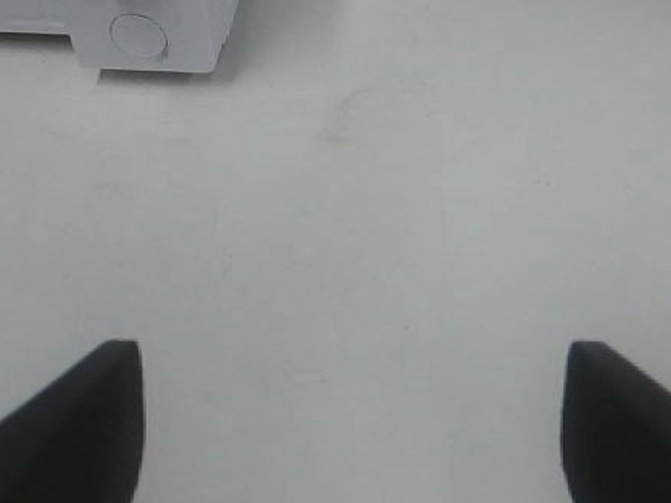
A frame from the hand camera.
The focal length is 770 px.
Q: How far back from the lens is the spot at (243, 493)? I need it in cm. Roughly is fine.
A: Around 36 cm.
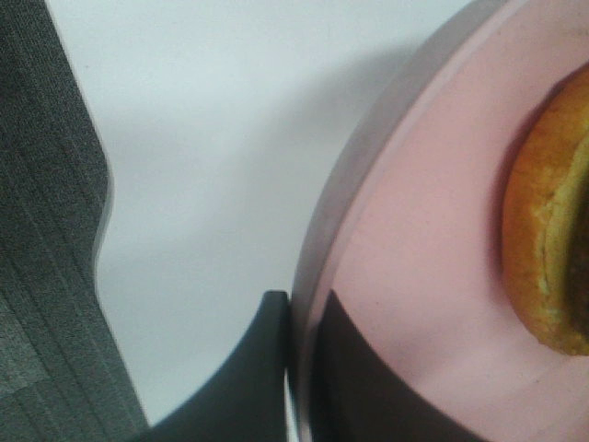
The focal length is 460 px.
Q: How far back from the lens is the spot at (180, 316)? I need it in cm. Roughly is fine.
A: Around 22 cm.
